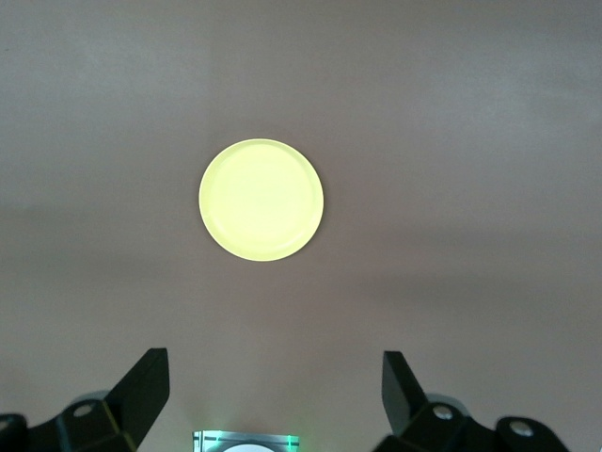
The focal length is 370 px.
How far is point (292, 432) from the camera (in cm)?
65.7
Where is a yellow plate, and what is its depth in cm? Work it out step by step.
Location: (260, 193)
Edge pixels: (199, 199), (323, 199)
Span in pixels = 323 - 199 = 124 px
True span ≈ 18.5 cm
Distance = focal length × true span / span in pixels = 370 × 18.5 / 124 = 55.2 cm
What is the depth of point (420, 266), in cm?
58.4
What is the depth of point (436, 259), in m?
0.58
